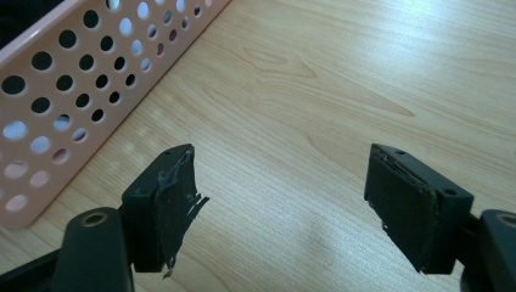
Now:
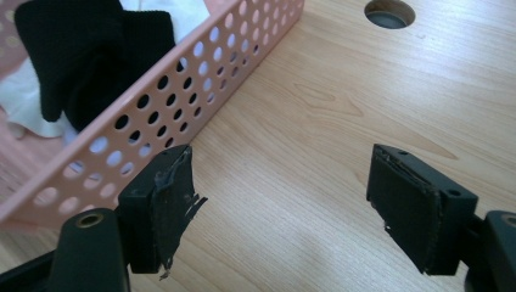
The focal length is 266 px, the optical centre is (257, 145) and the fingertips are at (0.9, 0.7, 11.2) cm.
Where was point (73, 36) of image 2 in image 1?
out of view
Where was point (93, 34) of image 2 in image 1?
out of view
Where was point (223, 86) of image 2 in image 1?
[160, 52]
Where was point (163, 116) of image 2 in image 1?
[81, 82]
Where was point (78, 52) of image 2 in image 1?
out of view
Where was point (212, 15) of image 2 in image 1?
out of view
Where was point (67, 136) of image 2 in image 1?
out of view
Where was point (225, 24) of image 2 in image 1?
out of view
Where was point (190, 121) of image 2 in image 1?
[121, 90]
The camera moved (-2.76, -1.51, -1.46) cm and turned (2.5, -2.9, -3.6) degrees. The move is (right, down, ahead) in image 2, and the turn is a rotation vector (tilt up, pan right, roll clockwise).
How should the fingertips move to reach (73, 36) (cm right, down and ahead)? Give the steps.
In image 1: out of view, so can't triangulate
Estimated depth ~ 18.2 cm
Right of the camera ~ -12.8 cm
Down from the camera ~ -7.5 cm
From the fingertips = (right, down, depth) - fingertips = (-12.8, -7.5, 18.2) - (0.9, 0.7, 11.2) = (-13.7, -8.2, 7.0) cm
Is that point where the fingertips would close? no
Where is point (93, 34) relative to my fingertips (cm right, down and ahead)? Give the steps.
In image 1: out of view, so can't triangulate
Estimated depth ~ 18.4 cm
Right of the camera ~ -11.5 cm
Down from the camera ~ -7.8 cm
From the fingertips = (right, down, depth) - fingertips = (-11.5, -7.8, 18.4) - (0.9, 0.7, 11.2) = (-12.4, -8.5, 7.2) cm
Is that point where the fingertips would close? no
